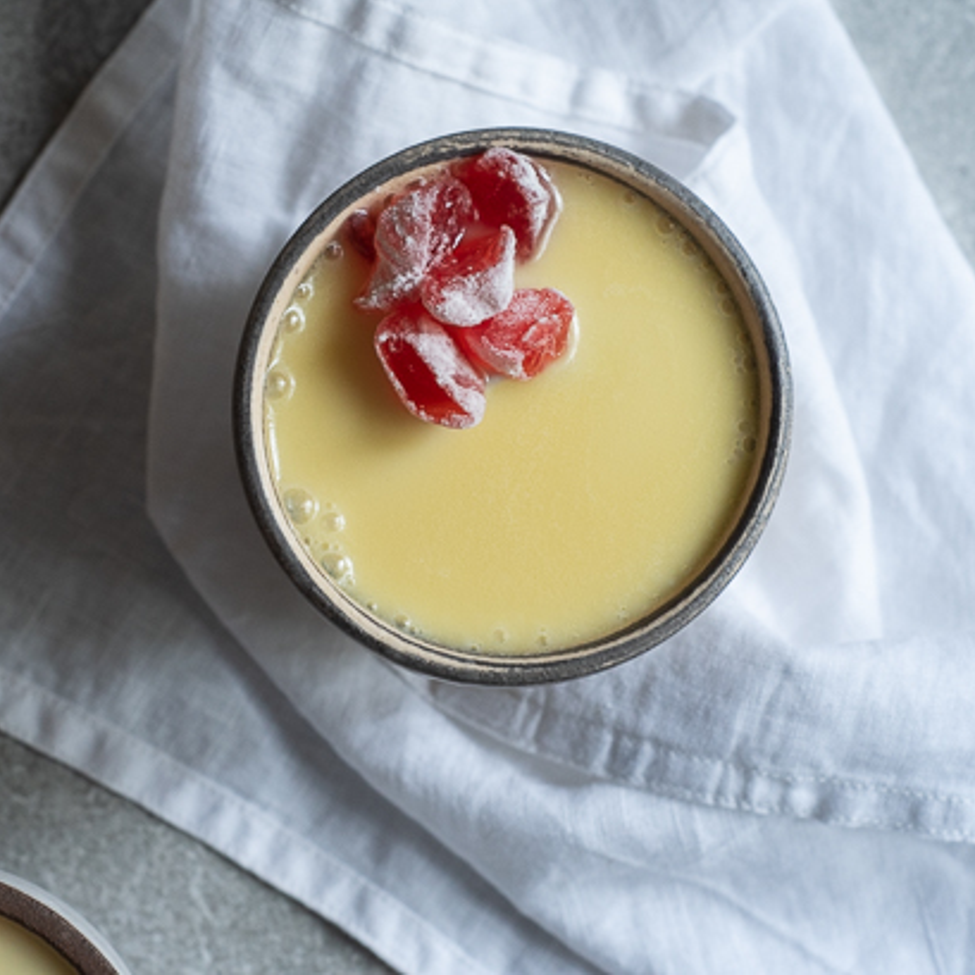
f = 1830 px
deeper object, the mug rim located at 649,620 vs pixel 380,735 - Pixel 380,735
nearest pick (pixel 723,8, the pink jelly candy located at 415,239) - The pink jelly candy located at 415,239
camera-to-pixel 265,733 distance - 34.8 centimetres
